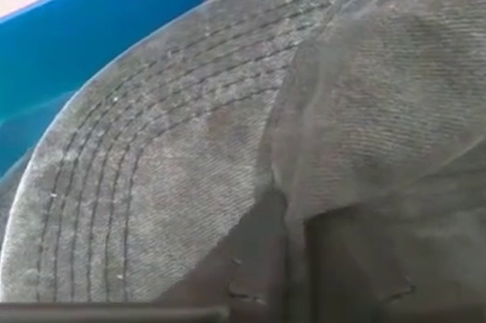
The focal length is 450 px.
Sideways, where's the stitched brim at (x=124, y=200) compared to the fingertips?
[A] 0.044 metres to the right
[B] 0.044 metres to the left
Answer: [B]
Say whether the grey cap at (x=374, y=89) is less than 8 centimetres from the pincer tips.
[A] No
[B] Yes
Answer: [B]
